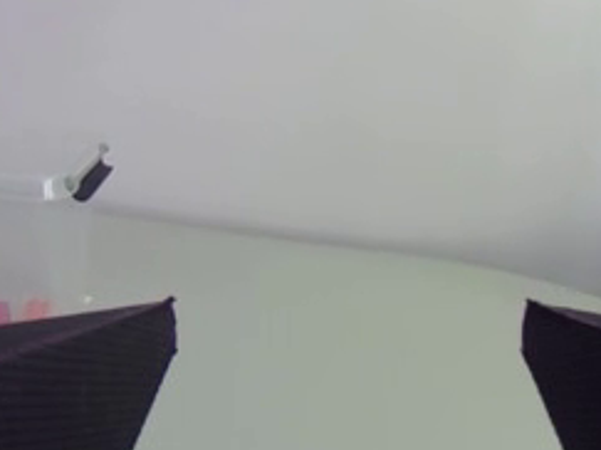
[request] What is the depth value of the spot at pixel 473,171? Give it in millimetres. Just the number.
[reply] 789
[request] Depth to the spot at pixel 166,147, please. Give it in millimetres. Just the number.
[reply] 799
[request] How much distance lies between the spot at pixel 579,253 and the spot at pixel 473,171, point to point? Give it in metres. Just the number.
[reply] 0.236
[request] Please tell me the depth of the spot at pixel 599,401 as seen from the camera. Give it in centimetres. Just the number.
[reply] 7.3
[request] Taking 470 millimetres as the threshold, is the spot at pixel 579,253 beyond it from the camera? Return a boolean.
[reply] true
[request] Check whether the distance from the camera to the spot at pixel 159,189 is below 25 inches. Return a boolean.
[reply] false
